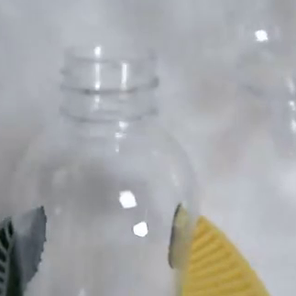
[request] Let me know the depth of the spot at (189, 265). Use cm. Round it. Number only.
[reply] 13
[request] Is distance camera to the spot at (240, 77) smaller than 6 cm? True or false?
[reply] False
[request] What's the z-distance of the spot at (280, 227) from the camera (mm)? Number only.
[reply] 155
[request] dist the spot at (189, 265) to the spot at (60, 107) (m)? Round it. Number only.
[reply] 0.07
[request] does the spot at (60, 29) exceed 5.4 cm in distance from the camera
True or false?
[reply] True
